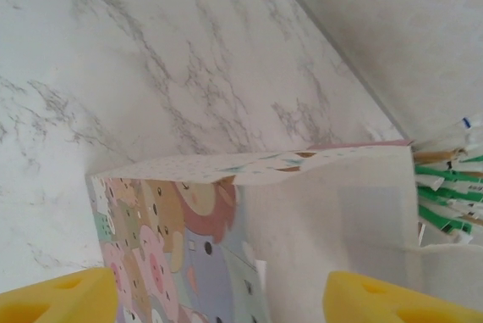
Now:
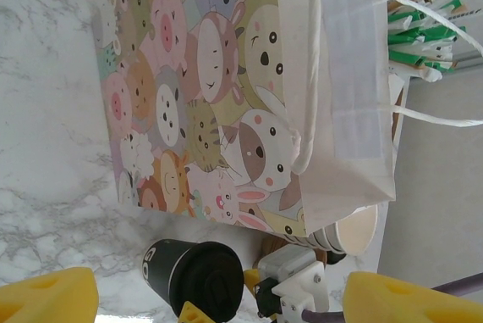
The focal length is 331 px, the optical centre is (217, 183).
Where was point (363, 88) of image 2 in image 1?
hidden
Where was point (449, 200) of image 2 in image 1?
out of view
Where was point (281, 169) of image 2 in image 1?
out of view
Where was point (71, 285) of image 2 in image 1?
on the gripper
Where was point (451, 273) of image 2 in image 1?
out of view
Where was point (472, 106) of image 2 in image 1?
out of view
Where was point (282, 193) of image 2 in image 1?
out of view
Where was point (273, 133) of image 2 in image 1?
out of view
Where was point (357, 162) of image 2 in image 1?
out of view
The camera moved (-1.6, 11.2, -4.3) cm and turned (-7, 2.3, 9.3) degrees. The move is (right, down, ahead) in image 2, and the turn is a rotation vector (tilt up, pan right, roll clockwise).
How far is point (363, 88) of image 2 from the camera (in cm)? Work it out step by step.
Match in image 1: hidden, so can't triangulate
Depth by eye ≈ 25.2 cm
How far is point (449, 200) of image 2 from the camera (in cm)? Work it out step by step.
Match in image 1: out of view, so can't triangulate
Depth by eye ≈ 77.4 cm
